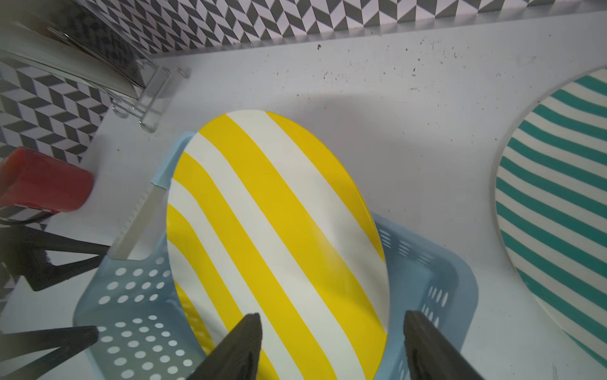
(1) Give an estimate of the distance between point [209, 323] and the green striped plate at [558, 213].
Solution: 321 mm.
(2) Is the distance from the camera to the green striped plate at [558, 213] greater than the distance to point [522, 20]? (Y/N)
Solution: N.
(3) Point [318, 187] — depth?
Solution: 147 mm.
(4) How much greater is the camera distance to point [381, 81] than to point [339, 167]?
Solution: 137 mm.
(5) Please tell me whether point [376, 29] or point [205, 335] is farther from the camera.
Solution: Point [376, 29].
(6) Along the viewing direction, how far away is point [209, 323]?
Solution: 197 mm.
(7) How far is point [339, 167] away from point [381, 81]?
Solution: 198 mm.
(8) How far are point [376, 29] and point [522, 20] from each other?
Solution: 163 mm.
